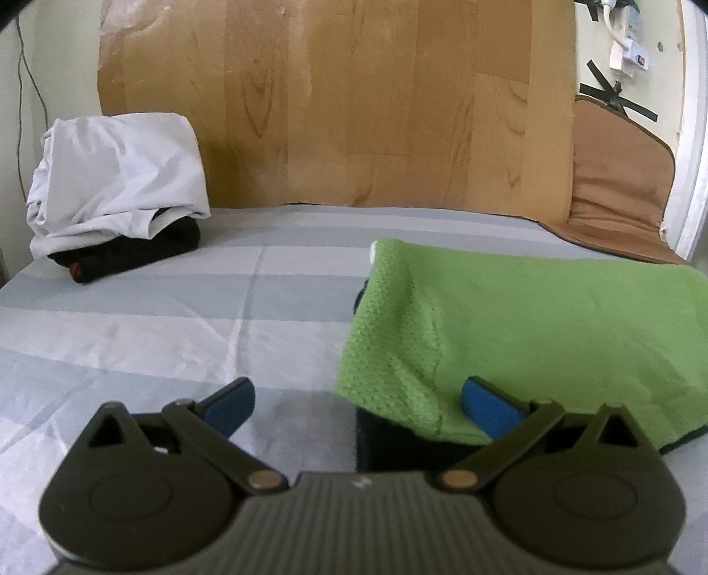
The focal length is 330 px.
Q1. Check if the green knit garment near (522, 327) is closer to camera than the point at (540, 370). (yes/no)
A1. No

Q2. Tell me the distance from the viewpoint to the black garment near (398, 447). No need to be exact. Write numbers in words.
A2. One hundred thirty-five millimetres

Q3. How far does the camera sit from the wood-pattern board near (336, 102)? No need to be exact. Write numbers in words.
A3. Four hundred one millimetres

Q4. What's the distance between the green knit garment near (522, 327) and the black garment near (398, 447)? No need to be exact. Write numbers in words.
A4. One hundred six millimetres

